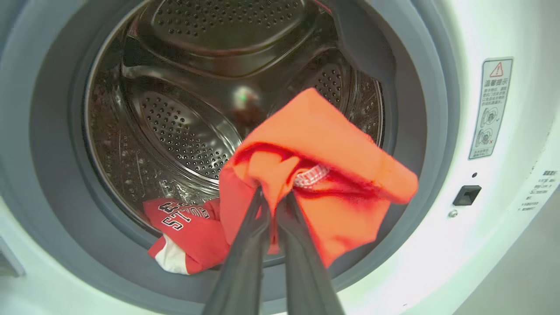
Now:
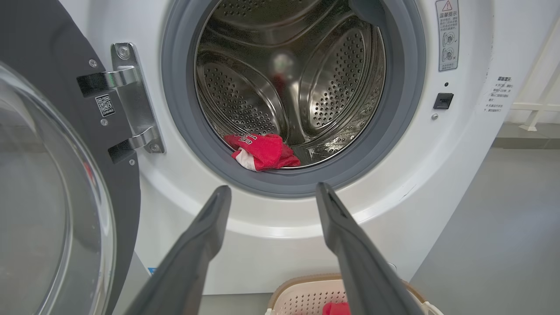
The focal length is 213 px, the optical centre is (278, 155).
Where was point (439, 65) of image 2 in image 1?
[470, 150]
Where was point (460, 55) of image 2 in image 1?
[499, 138]
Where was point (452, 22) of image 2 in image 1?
[499, 94]
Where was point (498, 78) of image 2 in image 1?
[544, 172]
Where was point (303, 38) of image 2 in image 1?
[272, 71]
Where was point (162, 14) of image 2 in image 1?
out of view
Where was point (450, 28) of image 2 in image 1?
[494, 102]
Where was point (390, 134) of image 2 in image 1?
[391, 237]
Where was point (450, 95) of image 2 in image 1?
[477, 188]
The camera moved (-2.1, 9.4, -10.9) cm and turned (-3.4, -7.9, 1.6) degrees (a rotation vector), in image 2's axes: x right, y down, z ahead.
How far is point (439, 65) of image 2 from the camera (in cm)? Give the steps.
In image 1: (470, 150)
Lens distortion: too large to triangulate
Depth by eye ≈ 25.1 cm
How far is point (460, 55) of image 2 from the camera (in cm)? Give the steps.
In image 1: (499, 138)
Lens distortion: too large to triangulate
Depth by eye ≈ 24.5 cm
